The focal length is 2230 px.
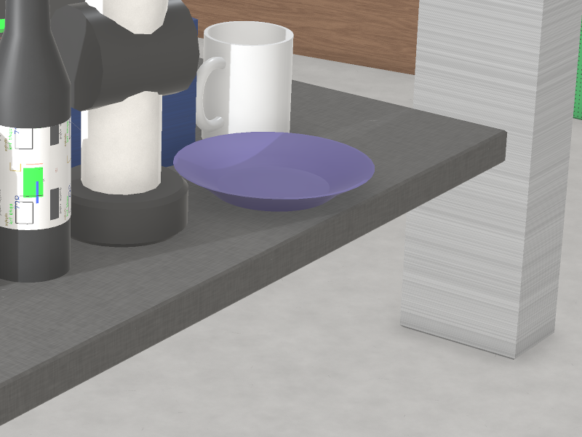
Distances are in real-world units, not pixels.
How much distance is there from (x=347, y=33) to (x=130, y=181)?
2979 millimetres

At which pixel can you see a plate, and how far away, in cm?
[273,169], 181.5 cm

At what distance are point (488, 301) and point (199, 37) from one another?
1.661 m

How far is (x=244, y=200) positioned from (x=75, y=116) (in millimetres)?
150

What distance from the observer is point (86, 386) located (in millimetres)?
3121

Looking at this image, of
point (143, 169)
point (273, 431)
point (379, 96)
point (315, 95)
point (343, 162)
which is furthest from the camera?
point (379, 96)

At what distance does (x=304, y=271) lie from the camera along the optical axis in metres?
3.550

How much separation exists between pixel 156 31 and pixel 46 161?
13.8 cm

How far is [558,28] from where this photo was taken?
3.122m

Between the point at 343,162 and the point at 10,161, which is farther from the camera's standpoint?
the point at 343,162

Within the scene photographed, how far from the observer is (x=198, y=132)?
1909 millimetres

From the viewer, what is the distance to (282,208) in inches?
68.11

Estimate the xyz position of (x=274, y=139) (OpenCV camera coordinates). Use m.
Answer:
(-0.013, -0.065, 1.840)

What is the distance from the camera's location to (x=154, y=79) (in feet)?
5.347

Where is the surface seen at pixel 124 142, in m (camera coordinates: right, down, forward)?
(-0.122, -0.056, 1.643)

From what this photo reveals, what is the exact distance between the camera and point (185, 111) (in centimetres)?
181.9

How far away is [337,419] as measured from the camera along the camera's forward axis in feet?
10.019

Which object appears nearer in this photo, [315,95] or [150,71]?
[150,71]
